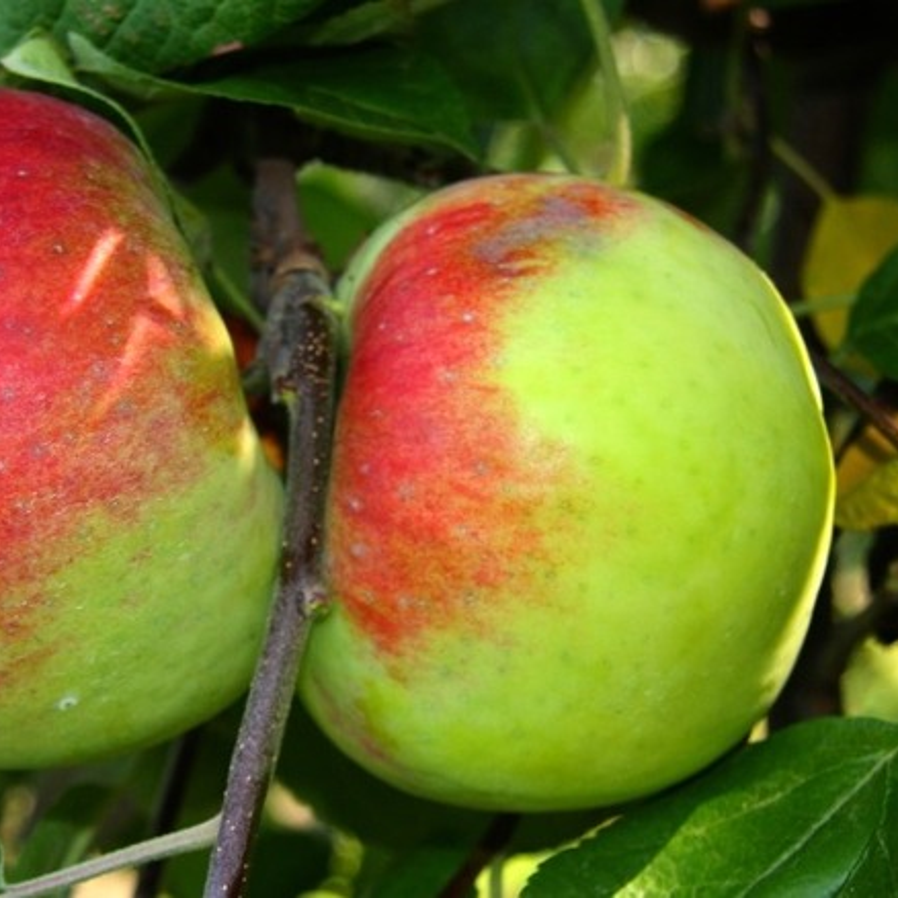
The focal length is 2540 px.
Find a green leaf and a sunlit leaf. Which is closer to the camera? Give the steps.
Green leaf: at (329, 91), depth ≈ 30.2 cm
Sunlit leaf: at (849, 251), depth ≈ 36.7 cm
Compare the depths: 30.2 < 36.7
Closer to the camera: green leaf
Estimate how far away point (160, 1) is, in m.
0.294
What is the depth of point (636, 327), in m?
0.267
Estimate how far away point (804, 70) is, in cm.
43.3
